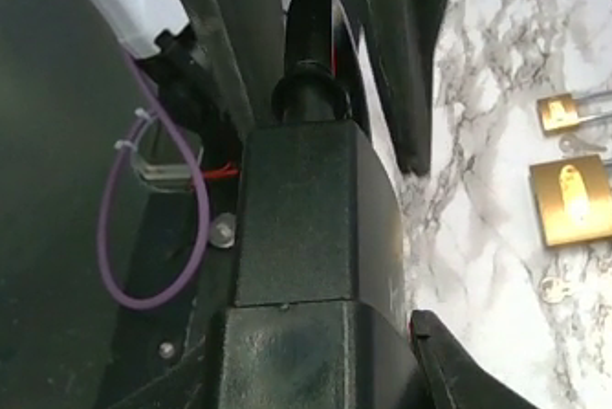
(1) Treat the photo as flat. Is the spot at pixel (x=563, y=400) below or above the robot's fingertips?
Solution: Below.
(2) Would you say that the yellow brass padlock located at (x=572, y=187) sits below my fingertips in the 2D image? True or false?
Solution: False.
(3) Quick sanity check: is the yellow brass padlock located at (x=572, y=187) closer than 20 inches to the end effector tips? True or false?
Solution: True.
